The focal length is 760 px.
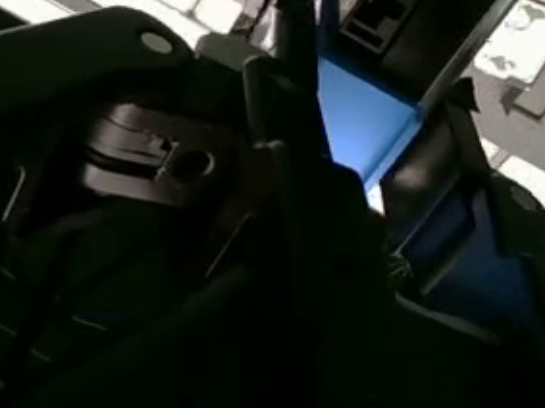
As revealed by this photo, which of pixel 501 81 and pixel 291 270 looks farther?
pixel 501 81

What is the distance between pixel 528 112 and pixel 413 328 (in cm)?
21.7

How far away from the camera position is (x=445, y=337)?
0.090 metres

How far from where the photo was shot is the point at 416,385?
73 millimetres

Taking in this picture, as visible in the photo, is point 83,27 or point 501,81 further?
point 501,81

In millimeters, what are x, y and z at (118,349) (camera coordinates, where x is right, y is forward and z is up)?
(-14, 72, -13)

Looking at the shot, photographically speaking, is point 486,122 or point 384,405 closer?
point 384,405

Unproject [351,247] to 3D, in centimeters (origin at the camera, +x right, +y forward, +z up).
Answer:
(0.9, 8.6, -0.5)

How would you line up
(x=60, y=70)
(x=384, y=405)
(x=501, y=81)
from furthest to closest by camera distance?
1. (x=501, y=81)
2. (x=60, y=70)
3. (x=384, y=405)

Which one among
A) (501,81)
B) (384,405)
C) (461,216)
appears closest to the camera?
(384,405)

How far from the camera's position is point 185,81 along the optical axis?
10.9 centimetres

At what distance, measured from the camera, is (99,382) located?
0.069 m

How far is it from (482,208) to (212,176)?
41mm

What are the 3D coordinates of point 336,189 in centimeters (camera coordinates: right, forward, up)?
(0.8, 9.3, 0.2)

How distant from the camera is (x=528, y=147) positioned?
0.303m

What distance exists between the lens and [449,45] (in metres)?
0.130

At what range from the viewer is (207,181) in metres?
0.110

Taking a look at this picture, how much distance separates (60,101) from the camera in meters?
0.091

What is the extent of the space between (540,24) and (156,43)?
19.2 cm

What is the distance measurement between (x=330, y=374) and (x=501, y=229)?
50 mm

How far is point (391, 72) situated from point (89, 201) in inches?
2.38

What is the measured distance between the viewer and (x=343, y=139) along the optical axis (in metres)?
0.137
